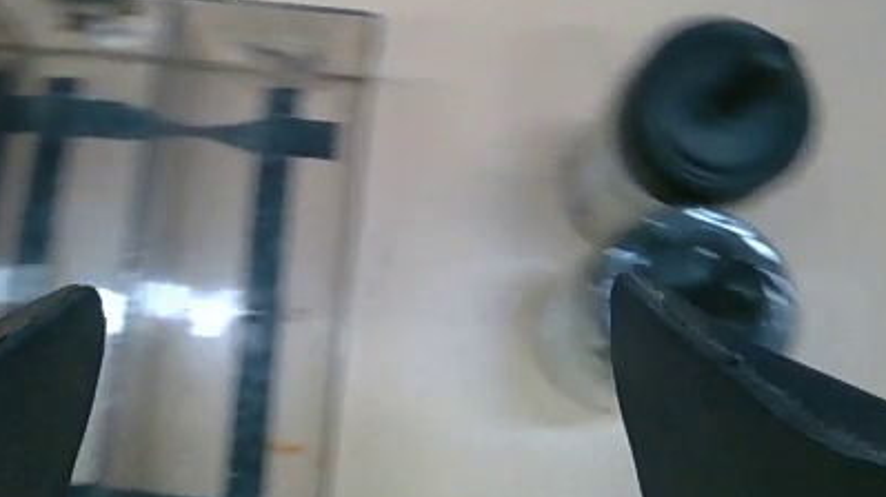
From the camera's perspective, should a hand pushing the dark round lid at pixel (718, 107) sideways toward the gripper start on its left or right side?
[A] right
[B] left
[A]
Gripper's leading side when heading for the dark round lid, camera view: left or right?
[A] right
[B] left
[A]
